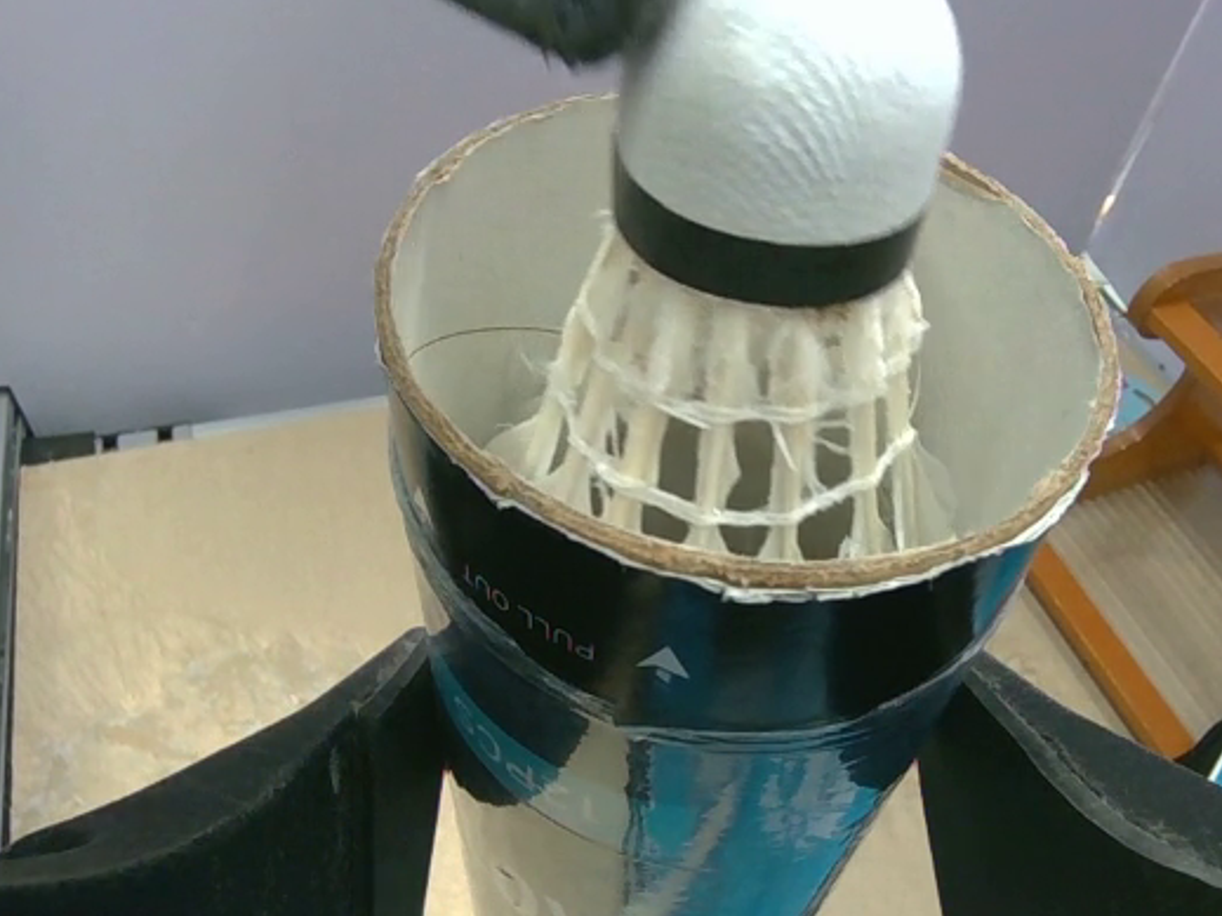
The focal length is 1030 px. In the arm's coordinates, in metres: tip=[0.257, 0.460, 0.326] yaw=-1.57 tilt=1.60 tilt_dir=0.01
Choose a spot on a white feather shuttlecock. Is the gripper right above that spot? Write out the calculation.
White feather shuttlecock: at (785, 102)
Going straight down, the gripper lands: below the image
Error right in the image ≈ -0.001 m
Error up in the image ≈ -0.015 m (as if seen from straight overhead; perspective puts the point's pixel above the landing spot)
Image right, in the arm's axes = (cos(yaw), sin(yaw)) = (cos(-1.57), sin(-1.57)) = (0.001, -1.000)
Image up, in the arm's axes = (-sin(yaw), cos(yaw)) = (1.000, 0.001)
Move = error right × image right + error up × image up = -0.001 × (0.001, -1.000) + (-0.015) × (1.000, 0.001) = (-0.015, 0.001) m
Target = tip + move = (0.257, 0.460) + (-0.015, 0.001) = (0.242, 0.461) m
Length of the move = √((-0.015)² + 0.001²) = 0.015 m
Lined up (within 0.02 m)? 0.015 < 0.02, so yes
